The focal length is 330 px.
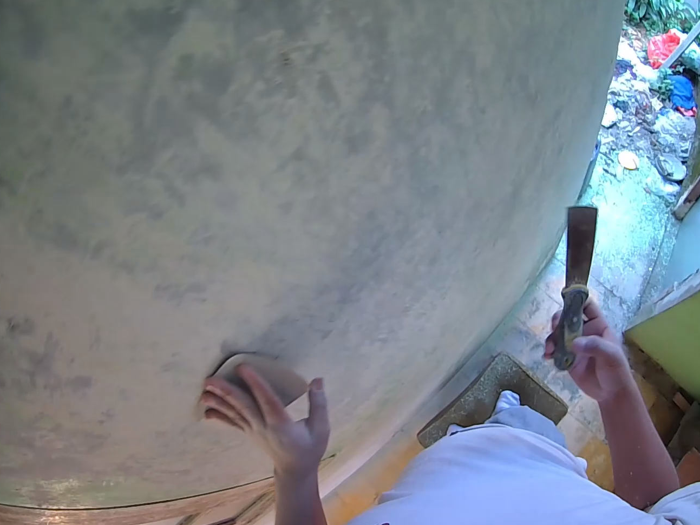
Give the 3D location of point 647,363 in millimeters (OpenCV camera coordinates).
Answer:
(1574, 551, 1178)

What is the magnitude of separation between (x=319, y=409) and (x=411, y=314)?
0.769ft

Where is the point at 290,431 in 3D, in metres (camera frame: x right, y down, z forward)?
(-0.063, 0.169, 0.300)

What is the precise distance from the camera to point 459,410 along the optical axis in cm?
123.3

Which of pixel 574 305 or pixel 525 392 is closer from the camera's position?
pixel 574 305

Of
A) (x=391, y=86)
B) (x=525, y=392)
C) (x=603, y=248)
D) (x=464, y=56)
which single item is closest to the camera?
(x=391, y=86)

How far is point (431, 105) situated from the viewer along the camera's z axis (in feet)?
0.787

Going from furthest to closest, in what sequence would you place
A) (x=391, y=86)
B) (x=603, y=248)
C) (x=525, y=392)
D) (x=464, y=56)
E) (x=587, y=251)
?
(x=603, y=248) → (x=525, y=392) → (x=587, y=251) → (x=464, y=56) → (x=391, y=86)

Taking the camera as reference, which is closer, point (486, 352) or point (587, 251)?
point (587, 251)

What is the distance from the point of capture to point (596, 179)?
5.378 feet

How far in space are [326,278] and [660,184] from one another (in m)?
2.295

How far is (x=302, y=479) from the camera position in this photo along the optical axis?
1.038 feet

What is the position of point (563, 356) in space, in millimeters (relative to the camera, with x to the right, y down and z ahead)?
(241, 109, 311)

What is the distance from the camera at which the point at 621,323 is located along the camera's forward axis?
51.57 inches

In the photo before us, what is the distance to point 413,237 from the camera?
0.356 metres

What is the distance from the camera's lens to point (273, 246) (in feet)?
0.741

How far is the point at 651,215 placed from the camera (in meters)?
1.383

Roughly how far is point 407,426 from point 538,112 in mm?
1627

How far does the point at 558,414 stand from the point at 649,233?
125.3 cm

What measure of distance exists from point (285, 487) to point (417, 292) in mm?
320

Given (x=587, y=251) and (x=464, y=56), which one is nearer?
(x=464, y=56)

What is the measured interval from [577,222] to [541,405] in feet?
4.053

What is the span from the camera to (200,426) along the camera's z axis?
0.952 ft
